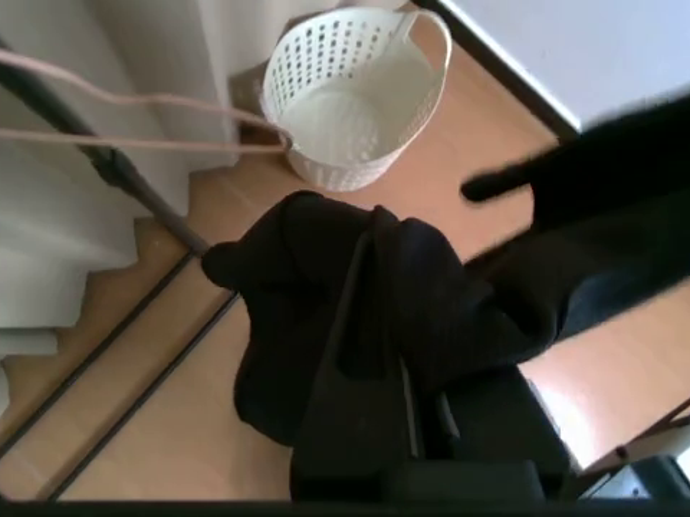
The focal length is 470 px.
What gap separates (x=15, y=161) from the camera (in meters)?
0.720

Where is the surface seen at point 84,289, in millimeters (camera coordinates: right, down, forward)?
(-659, 79, 1217)

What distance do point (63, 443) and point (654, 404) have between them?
5.309 feet

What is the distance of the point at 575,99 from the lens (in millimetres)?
1383

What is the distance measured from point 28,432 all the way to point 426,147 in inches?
51.86

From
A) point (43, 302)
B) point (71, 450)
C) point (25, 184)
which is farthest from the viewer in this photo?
point (71, 450)

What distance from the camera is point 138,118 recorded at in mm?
893

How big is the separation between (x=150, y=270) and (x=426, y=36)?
110.7cm

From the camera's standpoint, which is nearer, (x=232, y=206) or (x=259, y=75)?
(x=259, y=75)

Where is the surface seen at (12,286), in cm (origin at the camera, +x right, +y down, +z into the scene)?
(-62.6, 5.3, 90.9)

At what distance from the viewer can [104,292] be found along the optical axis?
1257mm

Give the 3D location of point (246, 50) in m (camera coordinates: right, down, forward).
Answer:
(-0.210, -0.445, 1.018)

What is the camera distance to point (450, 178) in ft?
4.727

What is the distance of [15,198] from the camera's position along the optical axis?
2.360 ft

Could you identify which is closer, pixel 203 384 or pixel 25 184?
pixel 25 184

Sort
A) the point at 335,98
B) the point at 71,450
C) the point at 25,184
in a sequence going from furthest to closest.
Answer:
the point at 335,98 > the point at 71,450 > the point at 25,184

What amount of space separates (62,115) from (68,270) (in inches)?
34.26

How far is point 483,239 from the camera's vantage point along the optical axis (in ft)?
4.646

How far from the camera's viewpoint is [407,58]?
119.8cm

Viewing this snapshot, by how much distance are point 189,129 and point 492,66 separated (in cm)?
98.5

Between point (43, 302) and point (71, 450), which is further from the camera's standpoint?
point (71, 450)

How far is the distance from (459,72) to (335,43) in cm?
49.2

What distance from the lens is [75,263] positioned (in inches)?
43.19
